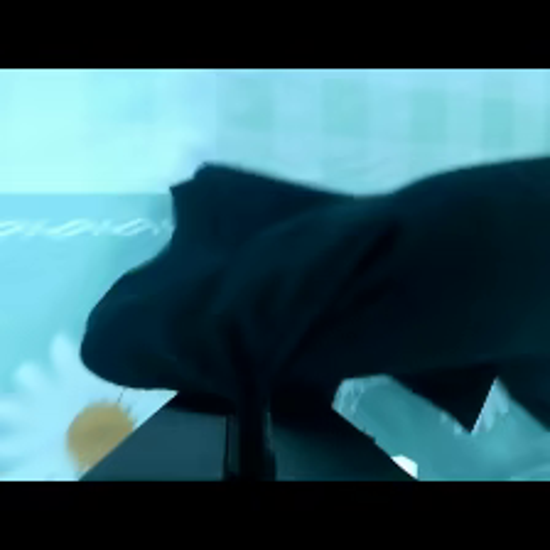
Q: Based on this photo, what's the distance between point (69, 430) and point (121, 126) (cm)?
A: 17.1 cm
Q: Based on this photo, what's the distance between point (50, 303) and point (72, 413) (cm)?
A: 6.2 cm
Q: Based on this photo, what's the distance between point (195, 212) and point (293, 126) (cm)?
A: 9.7 cm
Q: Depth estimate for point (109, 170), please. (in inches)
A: 13.0 in
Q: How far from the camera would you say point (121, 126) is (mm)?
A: 332 mm
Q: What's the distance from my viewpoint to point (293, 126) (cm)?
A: 38.8 cm
